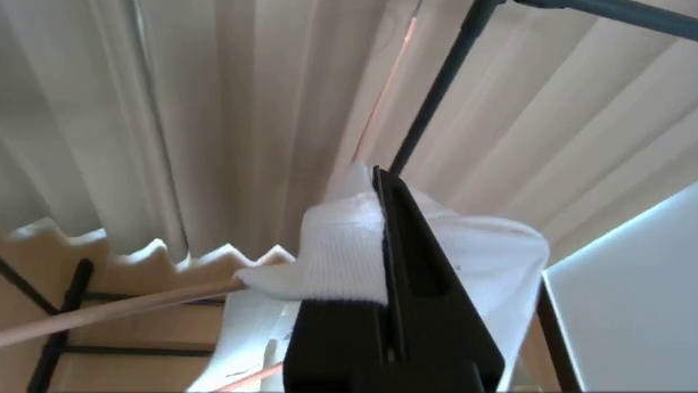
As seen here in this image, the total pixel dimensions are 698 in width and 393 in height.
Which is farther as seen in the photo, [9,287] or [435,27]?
[9,287]

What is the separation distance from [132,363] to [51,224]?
1.608ft

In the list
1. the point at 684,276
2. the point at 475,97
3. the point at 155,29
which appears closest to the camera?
the point at 155,29

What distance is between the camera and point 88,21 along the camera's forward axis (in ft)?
1.990

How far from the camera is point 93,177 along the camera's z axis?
921 millimetres

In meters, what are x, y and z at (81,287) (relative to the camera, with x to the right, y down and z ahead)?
(-0.879, 0.300, 1.181)

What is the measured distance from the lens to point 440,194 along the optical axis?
112.7 centimetres

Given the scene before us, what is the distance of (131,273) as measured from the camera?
4.116 ft

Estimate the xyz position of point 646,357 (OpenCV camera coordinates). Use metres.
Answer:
(0.896, 0.484, 1.110)

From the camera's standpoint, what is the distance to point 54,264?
1.207 m

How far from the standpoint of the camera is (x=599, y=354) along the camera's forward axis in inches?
49.29

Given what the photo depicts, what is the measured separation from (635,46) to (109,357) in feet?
5.057

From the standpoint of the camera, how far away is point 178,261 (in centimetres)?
127.3

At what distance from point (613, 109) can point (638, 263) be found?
1.969ft

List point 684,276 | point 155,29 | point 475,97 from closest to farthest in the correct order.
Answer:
1. point 155,29
2. point 475,97
3. point 684,276

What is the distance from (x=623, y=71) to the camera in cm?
75.5

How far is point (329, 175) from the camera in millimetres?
997

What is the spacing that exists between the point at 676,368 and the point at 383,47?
1.191 m

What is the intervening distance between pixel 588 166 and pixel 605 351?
661mm

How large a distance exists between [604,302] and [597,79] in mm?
856

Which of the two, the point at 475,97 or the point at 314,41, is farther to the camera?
the point at 475,97

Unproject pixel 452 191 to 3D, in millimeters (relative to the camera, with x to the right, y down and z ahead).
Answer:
(316, -14, 1127)

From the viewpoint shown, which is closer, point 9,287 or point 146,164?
point 146,164
